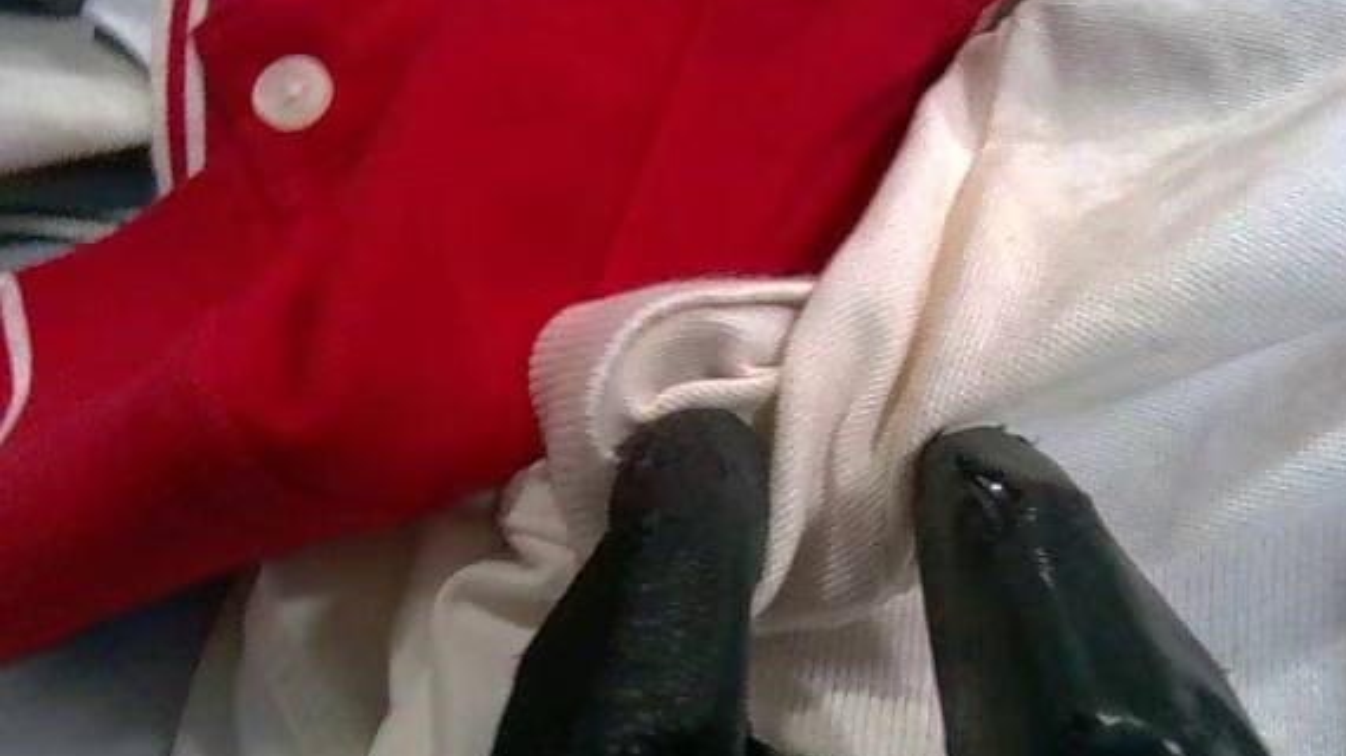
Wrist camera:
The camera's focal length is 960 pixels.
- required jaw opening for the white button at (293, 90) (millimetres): 12
